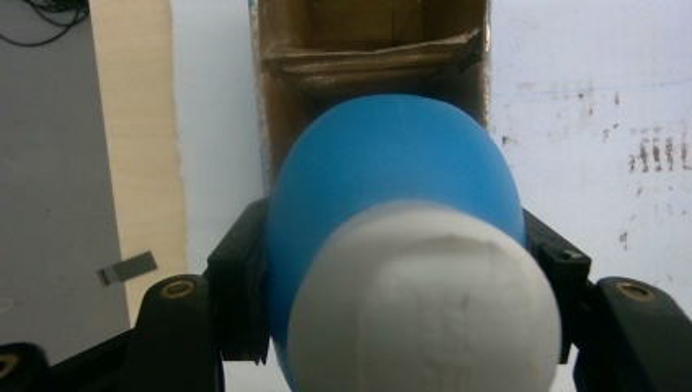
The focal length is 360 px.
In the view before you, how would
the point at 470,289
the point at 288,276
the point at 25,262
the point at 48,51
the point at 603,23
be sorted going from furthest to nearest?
1. the point at 25,262
2. the point at 48,51
3. the point at 603,23
4. the point at 288,276
5. the point at 470,289

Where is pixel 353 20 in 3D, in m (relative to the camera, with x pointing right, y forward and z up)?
(0.006, 0.312, 0.155)

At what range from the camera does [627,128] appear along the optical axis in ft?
1.040

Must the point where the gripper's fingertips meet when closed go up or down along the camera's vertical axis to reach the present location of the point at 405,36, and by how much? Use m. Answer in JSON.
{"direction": "up", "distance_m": 0.148}

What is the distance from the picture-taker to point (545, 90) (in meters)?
0.317

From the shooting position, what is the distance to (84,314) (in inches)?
42.98

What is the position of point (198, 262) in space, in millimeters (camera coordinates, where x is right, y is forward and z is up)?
(-150, 359, -67)

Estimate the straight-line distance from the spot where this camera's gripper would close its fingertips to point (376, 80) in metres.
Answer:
0.142

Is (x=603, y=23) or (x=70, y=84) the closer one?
(x=603, y=23)

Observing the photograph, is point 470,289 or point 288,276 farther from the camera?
point 288,276

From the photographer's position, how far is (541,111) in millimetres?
319

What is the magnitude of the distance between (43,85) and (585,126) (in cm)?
131.8

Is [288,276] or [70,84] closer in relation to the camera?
[288,276]

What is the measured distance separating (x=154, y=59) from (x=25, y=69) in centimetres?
101.9

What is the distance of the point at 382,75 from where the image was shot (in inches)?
8.58

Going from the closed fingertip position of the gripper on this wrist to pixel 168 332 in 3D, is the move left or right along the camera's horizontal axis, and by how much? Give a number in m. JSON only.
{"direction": "left", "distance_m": 0.040}

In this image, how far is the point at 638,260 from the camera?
0.330 metres

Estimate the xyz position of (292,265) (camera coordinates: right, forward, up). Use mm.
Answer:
(-12, 78, -15)

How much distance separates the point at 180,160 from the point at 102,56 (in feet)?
0.432

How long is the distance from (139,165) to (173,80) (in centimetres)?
9.4

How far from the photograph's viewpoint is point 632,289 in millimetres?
69

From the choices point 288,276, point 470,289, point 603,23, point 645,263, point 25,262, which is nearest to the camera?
point 470,289

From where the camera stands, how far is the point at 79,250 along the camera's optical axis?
3.497 ft

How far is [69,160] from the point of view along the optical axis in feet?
3.389

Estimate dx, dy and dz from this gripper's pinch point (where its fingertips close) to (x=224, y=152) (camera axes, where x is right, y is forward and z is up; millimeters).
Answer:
(-128, 229, 50)

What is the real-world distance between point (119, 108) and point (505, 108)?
1.229 feet

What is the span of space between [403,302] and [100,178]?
48.17 inches
